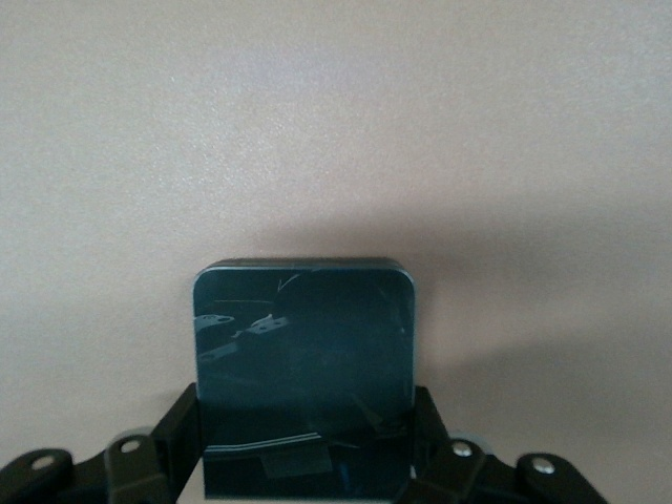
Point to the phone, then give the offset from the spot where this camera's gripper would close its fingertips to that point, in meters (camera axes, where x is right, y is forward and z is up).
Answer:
(305, 368), offset (0.000, -0.034, 0.023)

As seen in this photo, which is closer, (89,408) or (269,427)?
(269,427)

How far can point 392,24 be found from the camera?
0.137 m

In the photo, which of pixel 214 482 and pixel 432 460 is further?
pixel 214 482

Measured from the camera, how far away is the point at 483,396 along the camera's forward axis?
0.149m

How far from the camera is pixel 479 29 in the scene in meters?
0.135

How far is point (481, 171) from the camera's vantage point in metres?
0.140

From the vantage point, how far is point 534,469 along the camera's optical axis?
0.324 ft

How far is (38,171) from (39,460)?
10.2 centimetres

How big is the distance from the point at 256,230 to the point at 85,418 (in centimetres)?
10.3

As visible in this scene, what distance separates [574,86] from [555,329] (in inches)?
3.30

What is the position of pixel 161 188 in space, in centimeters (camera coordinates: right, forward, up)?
(-6.5, 14.8, 2.4)

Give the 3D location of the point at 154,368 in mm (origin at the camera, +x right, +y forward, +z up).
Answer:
(-71, 155, -44)

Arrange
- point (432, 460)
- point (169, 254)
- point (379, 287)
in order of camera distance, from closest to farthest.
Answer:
point (432, 460)
point (379, 287)
point (169, 254)

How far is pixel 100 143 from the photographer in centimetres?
14.7

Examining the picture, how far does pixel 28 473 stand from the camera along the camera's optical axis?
97 millimetres

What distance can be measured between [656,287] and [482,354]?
0.212 feet

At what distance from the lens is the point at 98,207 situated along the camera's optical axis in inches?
5.90
